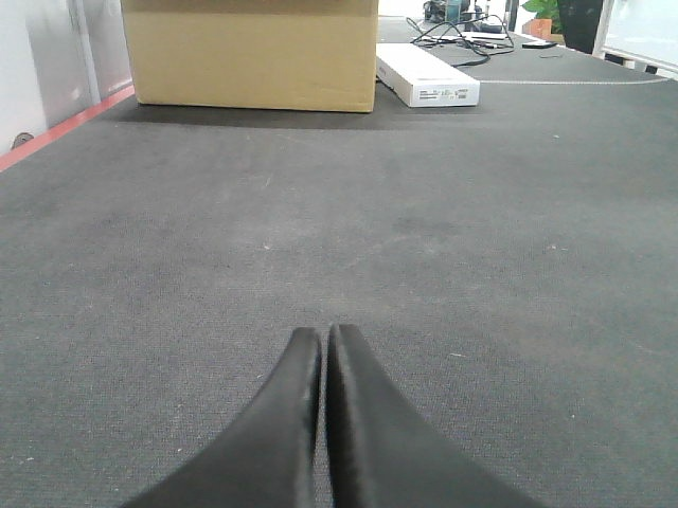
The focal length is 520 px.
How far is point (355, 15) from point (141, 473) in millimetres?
826

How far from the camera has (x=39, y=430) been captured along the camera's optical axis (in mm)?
304

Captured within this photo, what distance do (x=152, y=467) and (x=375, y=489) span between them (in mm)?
263

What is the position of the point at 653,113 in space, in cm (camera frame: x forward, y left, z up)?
(101.1, -62.3, 22.5)

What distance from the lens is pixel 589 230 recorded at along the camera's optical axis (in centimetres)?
55.0

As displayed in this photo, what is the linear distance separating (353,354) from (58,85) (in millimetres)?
1063

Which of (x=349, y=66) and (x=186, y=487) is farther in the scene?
(x=349, y=66)

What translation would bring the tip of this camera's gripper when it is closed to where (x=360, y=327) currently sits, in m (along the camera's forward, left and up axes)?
(0.273, -0.024, -0.043)

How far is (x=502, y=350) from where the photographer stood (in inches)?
14.66

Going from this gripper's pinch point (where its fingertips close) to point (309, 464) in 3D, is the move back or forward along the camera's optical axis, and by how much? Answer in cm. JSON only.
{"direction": "back", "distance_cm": 5.0}

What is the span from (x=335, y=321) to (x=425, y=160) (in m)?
0.412

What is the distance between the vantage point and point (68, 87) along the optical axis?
1.019 metres

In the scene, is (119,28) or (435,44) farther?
(435,44)

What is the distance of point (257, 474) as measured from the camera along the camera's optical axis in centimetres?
6.4

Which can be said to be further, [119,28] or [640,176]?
[119,28]

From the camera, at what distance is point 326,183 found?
66.3cm

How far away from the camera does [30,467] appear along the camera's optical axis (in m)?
0.282

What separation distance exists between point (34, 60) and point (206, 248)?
64.4cm

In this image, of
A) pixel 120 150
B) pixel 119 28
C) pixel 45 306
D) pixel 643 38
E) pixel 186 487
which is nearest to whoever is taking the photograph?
pixel 186 487

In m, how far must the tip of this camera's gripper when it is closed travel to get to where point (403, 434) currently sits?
0.046

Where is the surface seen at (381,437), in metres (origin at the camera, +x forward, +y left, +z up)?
(0.074, -0.008, -0.029)

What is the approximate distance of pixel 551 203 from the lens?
24.10 inches

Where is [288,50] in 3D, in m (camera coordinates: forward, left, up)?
(0.950, 0.072, 0.328)

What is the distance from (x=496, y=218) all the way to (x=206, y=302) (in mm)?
328

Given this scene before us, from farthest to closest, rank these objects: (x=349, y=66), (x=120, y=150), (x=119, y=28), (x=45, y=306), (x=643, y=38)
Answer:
(x=643, y=38), (x=119, y=28), (x=349, y=66), (x=120, y=150), (x=45, y=306)

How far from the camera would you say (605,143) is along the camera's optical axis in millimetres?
832

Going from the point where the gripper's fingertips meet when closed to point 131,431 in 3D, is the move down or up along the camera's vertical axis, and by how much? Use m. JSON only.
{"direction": "down", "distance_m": 0.086}
